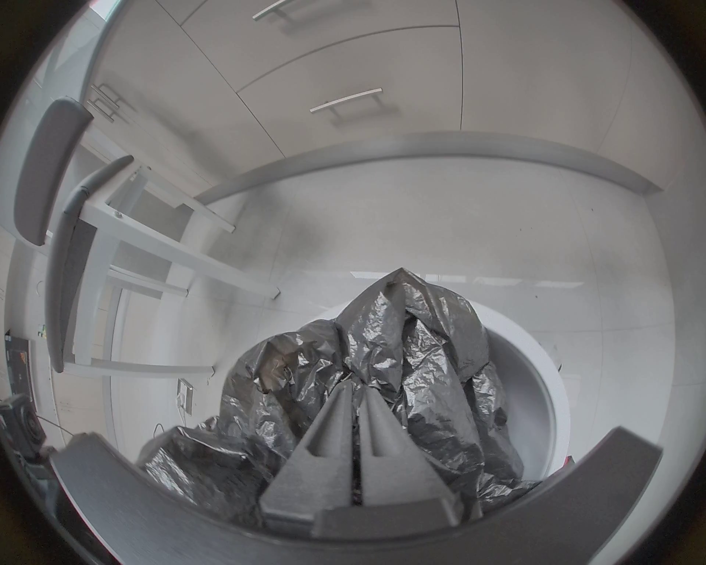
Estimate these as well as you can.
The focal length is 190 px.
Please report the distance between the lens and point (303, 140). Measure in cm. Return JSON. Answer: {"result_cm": 40.7}
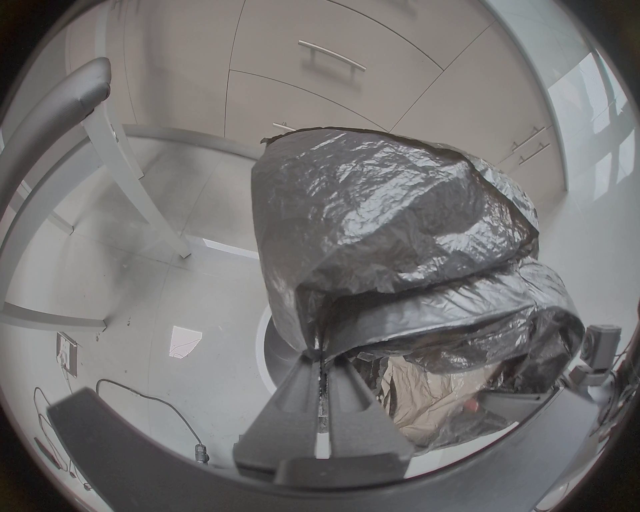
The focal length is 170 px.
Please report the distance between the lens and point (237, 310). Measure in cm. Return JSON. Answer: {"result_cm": 41.7}
